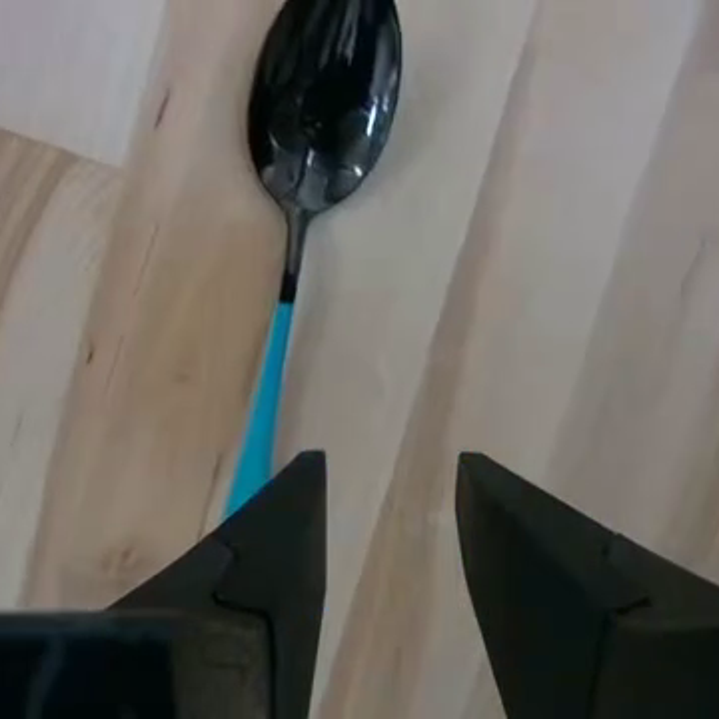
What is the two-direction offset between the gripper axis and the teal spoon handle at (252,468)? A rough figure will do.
left by 3cm; down by 3cm

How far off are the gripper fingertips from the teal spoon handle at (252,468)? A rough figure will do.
7cm

